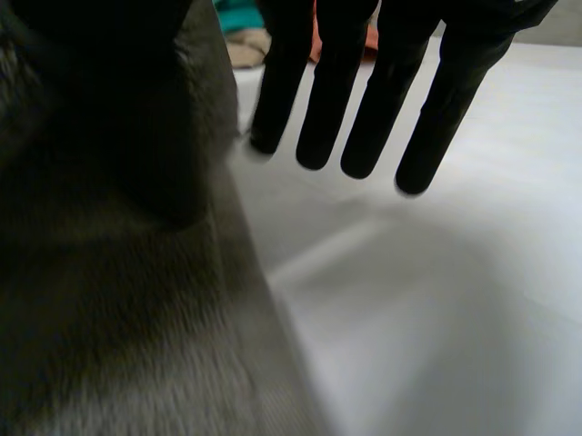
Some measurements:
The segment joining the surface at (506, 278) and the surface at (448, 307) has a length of 31 mm.
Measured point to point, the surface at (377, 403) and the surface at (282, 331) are 40 mm apart.
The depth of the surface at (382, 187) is 205 mm.
